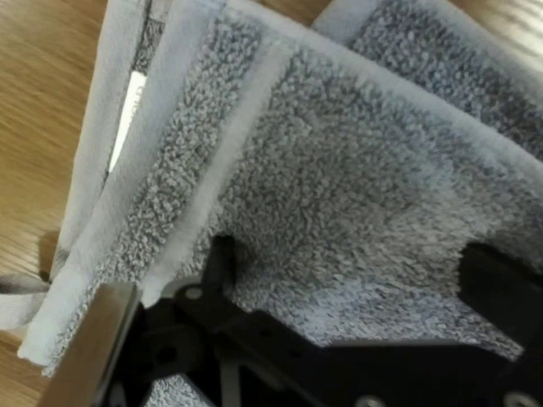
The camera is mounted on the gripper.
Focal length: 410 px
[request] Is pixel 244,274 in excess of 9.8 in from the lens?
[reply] no
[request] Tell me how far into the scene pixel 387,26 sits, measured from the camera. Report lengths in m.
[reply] ~0.128 m
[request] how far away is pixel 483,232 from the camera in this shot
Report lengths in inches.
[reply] ~5.6 in
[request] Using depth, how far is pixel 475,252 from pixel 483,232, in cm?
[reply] ~0.8 cm
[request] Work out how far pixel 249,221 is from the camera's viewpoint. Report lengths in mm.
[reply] ~155 mm
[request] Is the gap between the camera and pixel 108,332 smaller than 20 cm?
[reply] yes
